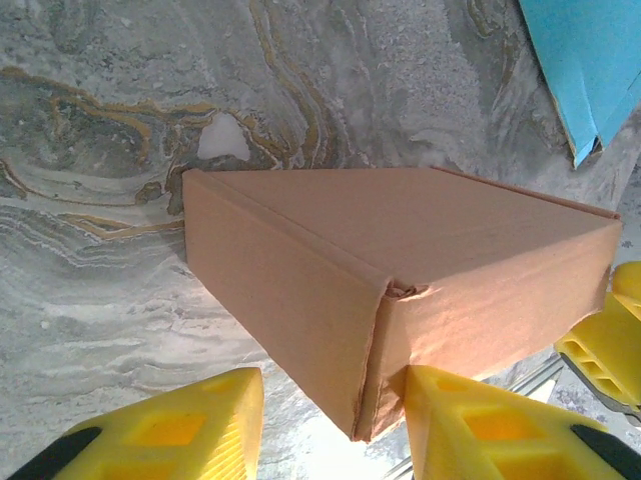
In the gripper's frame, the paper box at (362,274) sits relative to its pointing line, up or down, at 3.1 cm up.
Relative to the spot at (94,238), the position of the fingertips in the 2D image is lower.
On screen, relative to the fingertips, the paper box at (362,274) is higher.
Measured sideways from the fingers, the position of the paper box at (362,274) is 0.6 cm to the right.
